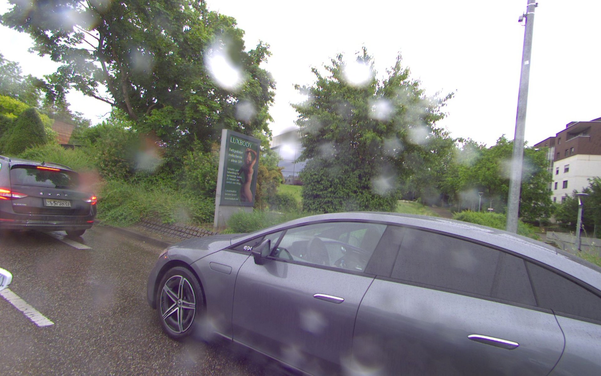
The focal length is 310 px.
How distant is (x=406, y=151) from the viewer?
7.45 meters

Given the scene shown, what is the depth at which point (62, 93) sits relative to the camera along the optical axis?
46.0 ft

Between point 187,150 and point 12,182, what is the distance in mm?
6216

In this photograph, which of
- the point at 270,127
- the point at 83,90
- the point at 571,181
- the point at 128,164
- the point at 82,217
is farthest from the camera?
the point at 571,181

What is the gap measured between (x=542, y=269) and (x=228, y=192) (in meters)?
7.37

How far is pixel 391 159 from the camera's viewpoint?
24.4 feet

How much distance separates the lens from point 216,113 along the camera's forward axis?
1027cm

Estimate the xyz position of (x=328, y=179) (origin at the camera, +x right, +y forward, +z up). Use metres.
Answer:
(0.64, 7.48, 0.41)

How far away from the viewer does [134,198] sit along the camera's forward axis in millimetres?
9487

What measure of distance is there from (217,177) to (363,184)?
4706 millimetres

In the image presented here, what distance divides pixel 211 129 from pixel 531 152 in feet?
134

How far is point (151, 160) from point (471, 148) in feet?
207

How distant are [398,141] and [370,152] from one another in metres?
0.70

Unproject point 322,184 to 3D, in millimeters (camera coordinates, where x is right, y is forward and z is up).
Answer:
(501, 7618, 287)

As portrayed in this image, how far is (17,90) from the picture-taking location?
137 ft

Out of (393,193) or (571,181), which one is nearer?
(393,193)

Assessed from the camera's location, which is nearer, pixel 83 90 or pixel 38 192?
pixel 38 192

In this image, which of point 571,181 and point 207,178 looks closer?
point 207,178

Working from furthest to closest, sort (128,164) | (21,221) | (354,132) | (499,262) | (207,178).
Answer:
(128,164) > (207,178) > (354,132) > (21,221) > (499,262)

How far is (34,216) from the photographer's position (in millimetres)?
5402

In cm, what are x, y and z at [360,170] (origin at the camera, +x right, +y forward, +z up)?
(140, 738, 59)

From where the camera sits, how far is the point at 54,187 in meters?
5.63

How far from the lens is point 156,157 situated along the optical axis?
10.6m
